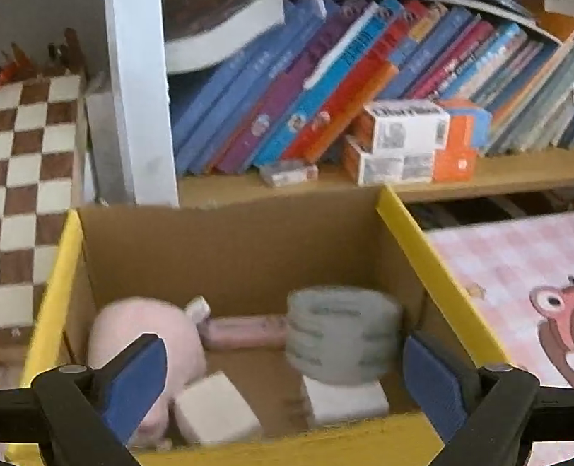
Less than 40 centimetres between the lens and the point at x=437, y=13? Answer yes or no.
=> No.
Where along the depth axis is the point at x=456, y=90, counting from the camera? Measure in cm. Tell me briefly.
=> Roughly 57 centimetres from the viewpoint.
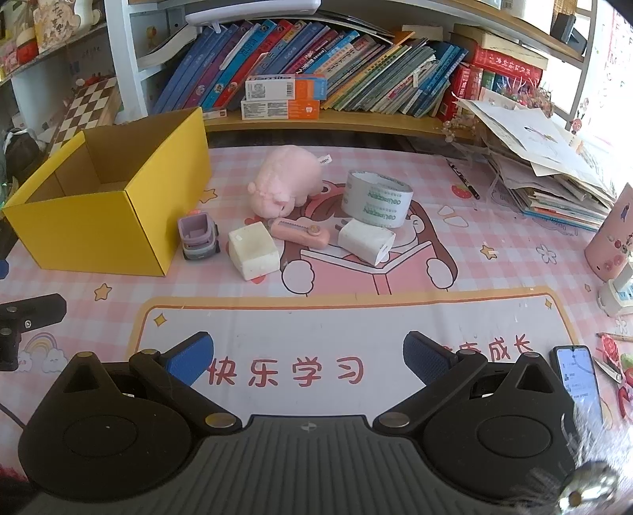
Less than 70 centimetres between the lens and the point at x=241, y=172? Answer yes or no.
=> Yes.
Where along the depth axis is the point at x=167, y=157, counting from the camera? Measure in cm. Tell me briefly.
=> Roughly 28 centimetres from the viewpoint.
